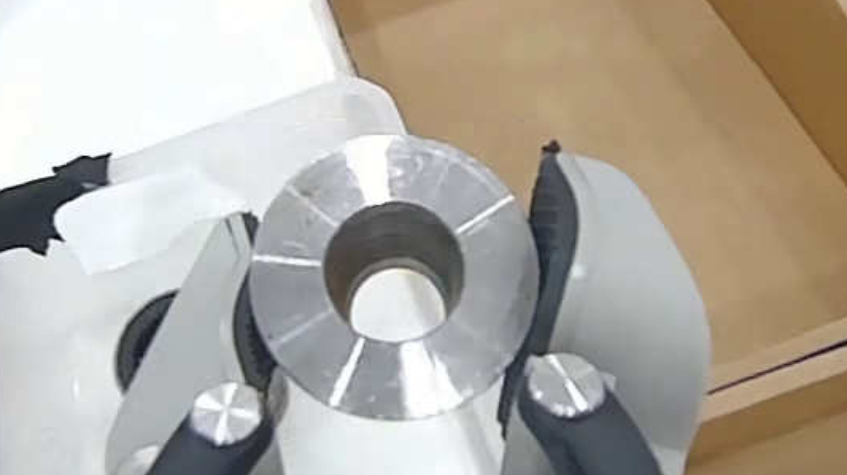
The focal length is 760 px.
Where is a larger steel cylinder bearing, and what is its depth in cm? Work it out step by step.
Position in the image: (466, 216)
Edge pixels: (361, 415), (426, 140)
Span in pixels = √((426 − 361)² + (415 − 140)²) = 283 px
True span ≈ 4.2 cm
Distance = focal length × true span / span in pixels = 760 × 4.2 / 283 = 11.3 cm
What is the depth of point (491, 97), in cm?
41.3
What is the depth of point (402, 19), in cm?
44.9
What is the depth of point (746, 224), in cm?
35.7
